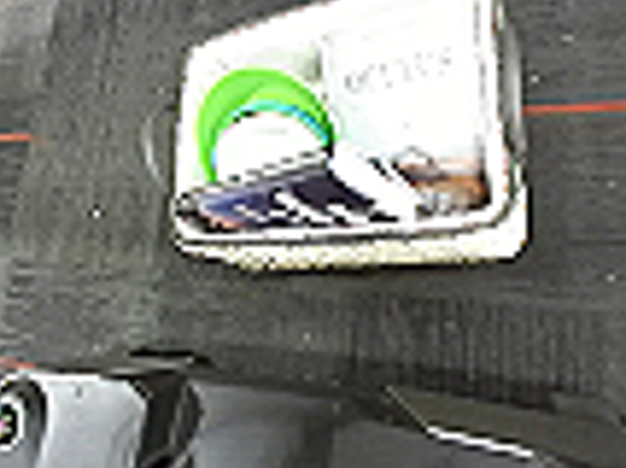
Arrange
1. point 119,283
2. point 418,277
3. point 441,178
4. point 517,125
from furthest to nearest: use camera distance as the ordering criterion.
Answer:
point 119,283 → point 418,277 → point 441,178 → point 517,125

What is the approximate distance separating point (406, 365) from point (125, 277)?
48.9 centimetres

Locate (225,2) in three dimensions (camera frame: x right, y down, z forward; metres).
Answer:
(-0.155, -0.407, 0.883)

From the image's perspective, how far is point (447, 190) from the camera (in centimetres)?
59.8

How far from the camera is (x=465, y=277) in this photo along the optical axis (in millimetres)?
658

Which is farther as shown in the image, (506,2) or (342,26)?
(506,2)

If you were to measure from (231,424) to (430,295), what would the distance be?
0.991 feet

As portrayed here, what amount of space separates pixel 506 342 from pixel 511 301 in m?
0.049

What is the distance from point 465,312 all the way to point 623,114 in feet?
0.982

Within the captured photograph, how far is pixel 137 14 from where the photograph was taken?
957 mm

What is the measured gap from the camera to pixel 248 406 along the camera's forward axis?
1.694 feet

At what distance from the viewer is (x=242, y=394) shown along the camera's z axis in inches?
20.51

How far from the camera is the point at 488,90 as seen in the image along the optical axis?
51.5 centimetres

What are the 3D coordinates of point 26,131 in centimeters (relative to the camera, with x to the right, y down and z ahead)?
(-59.5, -21.3, 101.7)

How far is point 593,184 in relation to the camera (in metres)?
0.624

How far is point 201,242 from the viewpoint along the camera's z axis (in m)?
0.614

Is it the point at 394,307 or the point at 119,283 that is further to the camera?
the point at 119,283

